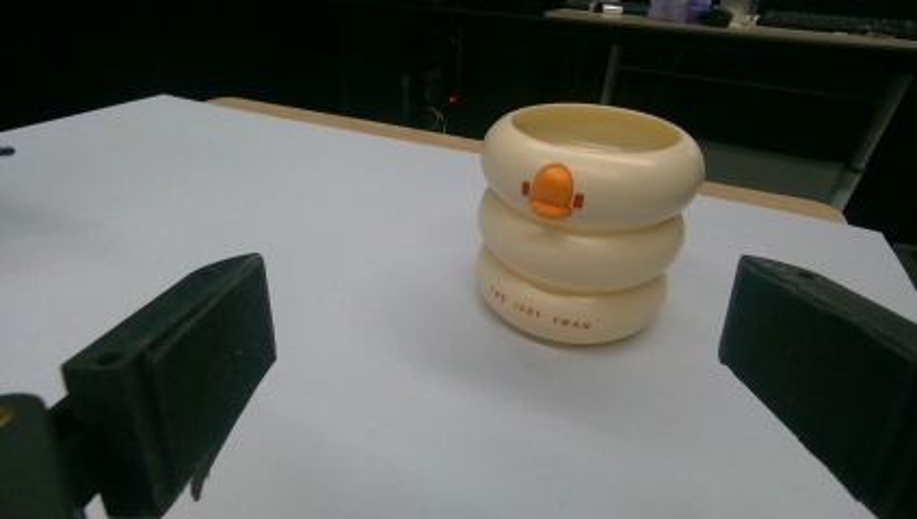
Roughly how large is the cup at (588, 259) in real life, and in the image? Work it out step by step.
Physical span: about 12.9 cm
Edge pixels: (585, 345), (595, 105)
Apparent span = sqrt((595 - 585)^2 + (345 - 105)^2) = 240 px
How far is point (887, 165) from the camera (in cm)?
128.2
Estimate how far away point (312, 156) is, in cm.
45.6
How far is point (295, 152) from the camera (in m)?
0.462
